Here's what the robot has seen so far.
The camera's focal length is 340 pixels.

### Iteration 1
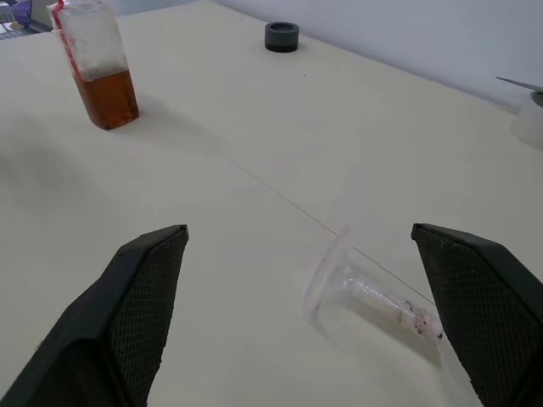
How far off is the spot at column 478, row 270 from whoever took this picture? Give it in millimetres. Approximately 72 mm.
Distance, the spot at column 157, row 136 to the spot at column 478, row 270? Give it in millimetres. That's roughly 411 mm.
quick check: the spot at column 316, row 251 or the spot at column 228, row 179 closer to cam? The closer one is the spot at column 316, row 251.
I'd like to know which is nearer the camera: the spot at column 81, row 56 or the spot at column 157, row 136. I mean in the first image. The spot at column 81, row 56 is the nearer one.

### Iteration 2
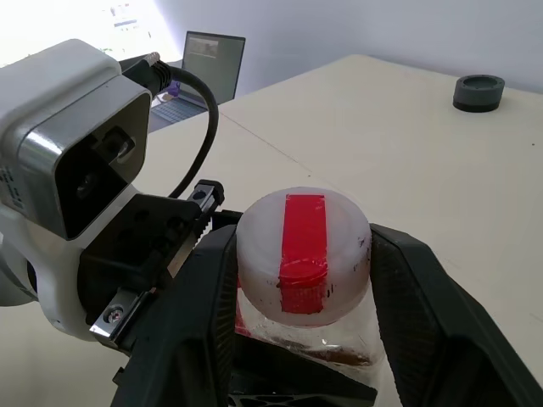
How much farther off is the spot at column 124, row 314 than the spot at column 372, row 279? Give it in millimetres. Close to 23 mm.
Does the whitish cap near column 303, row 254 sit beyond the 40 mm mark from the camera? Yes
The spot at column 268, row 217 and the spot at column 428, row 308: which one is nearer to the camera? It looks like the spot at column 428, row 308 is nearer.
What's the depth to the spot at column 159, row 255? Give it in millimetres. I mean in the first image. It's about 78 mm away.
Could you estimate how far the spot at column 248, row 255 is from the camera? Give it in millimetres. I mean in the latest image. The camera is 88 mm from the spot at column 248, row 255.
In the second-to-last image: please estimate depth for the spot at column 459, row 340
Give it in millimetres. I'd estimate 79 mm.
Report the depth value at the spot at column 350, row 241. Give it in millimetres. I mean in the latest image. The depth is 87 mm.
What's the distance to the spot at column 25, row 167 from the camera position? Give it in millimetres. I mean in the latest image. I'd estimate 85 mm.
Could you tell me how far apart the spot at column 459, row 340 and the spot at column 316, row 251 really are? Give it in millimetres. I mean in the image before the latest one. 225 mm or so.
